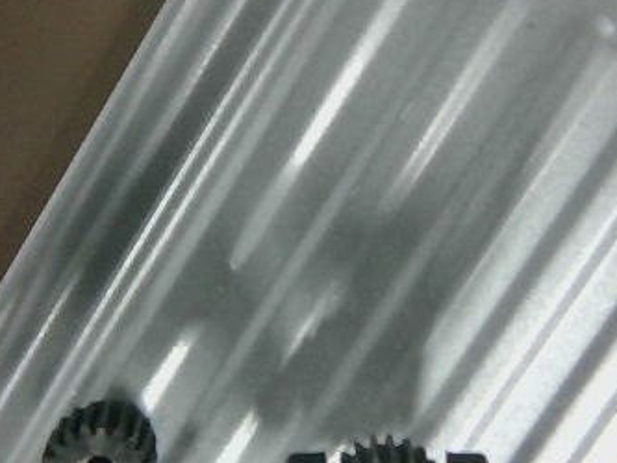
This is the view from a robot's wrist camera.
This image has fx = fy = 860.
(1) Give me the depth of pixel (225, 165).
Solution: 16.8 centimeters
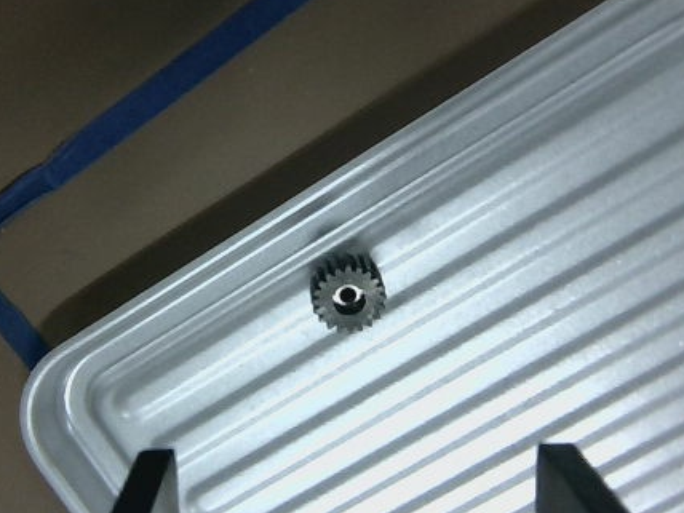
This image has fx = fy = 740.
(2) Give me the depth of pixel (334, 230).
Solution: 22.2 centimeters
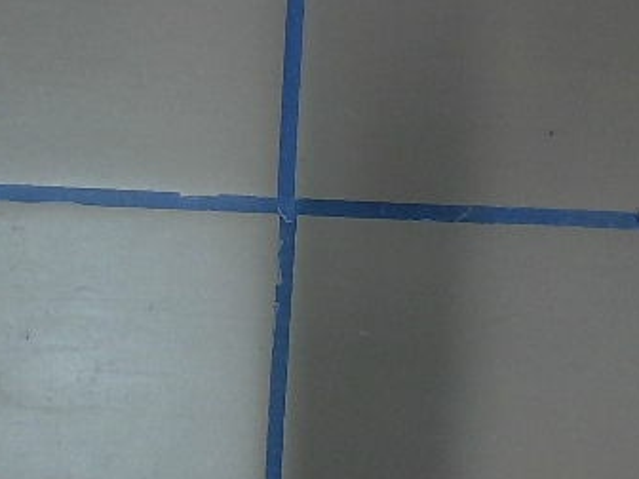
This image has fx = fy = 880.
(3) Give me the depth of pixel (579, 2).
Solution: 52.0 centimeters
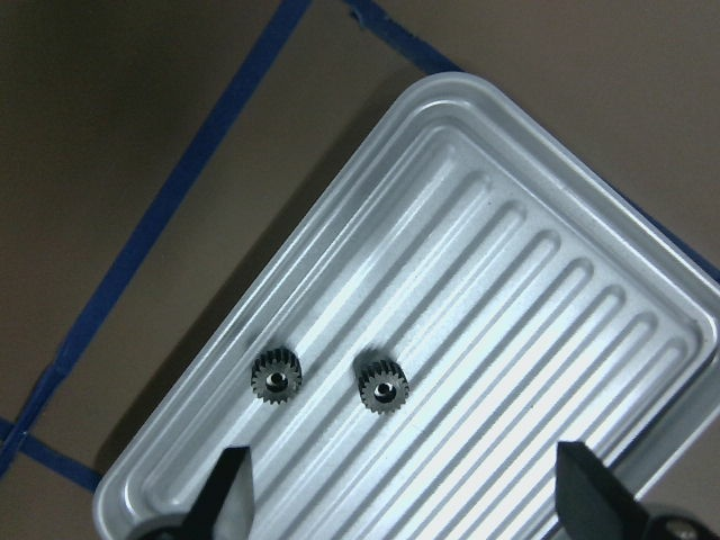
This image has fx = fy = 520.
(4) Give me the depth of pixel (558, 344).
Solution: 23.7 centimeters
